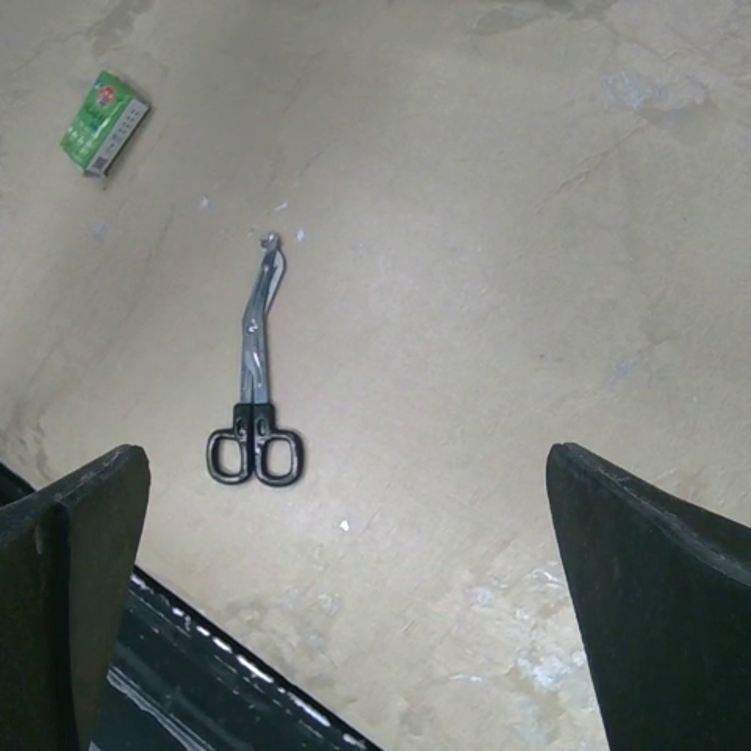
Only counting the approach direction, the small green box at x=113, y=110 is forward of the fingertip plane by 32 cm.
Along the tool axis, the scissors sit beyond the tool tip by 15 cm.
To center on the small green box, the arm must translate left.
The side-to-side move that centers the gripper on the scissors is 6 cm left.
